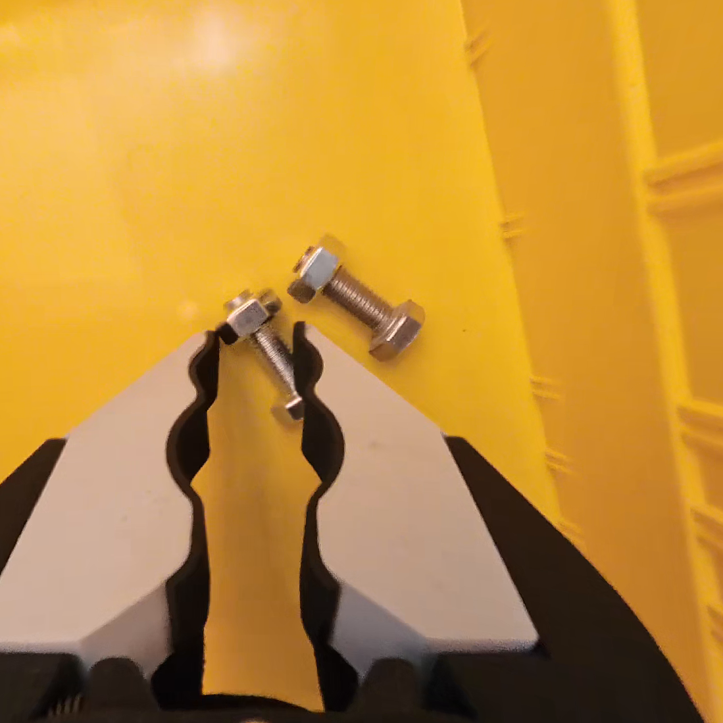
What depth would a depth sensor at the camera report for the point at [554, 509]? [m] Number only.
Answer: 0.177
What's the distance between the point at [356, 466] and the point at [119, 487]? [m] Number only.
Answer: 0.038
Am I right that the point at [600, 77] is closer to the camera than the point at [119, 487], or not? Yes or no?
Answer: No.
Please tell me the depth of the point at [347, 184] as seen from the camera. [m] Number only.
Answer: 0.151
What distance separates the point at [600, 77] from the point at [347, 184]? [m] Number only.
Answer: 0.061
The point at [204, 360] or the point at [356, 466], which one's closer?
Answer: point at [356, 466]
